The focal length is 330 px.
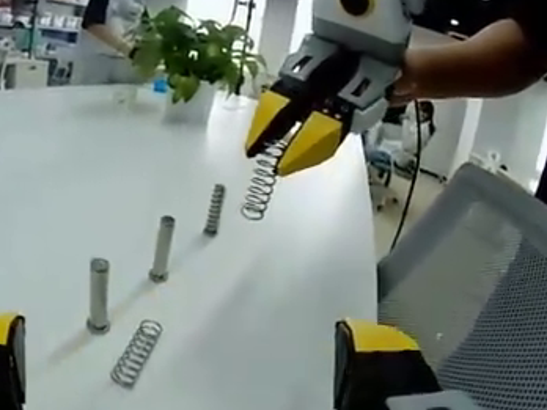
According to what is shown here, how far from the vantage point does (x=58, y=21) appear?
142.86 inches

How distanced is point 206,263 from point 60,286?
0.455 feet

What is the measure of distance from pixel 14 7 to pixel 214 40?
3.691 m

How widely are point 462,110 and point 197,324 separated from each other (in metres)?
5.607

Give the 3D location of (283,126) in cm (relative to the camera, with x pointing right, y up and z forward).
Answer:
(0.8, 5.0, 21.1)

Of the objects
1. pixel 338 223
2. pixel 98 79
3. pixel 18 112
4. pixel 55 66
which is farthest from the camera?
pixel 55 66

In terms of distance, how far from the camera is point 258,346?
23.2 cm

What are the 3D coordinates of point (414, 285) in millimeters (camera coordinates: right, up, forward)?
(163, -92, 346)

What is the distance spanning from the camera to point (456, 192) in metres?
0.348

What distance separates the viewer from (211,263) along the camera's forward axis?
0.314m

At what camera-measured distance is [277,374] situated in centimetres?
21.2

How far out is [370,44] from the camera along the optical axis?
0.731 ft

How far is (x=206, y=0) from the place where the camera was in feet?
15.986

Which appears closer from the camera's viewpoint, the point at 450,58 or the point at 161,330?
the point at 161,330

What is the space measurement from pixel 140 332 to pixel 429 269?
29.7 centimetres

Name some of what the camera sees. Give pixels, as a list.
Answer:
- held spring (260, 179)

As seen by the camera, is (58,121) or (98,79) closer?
(58,121)

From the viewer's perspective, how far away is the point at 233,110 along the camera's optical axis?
129.9 centimetres
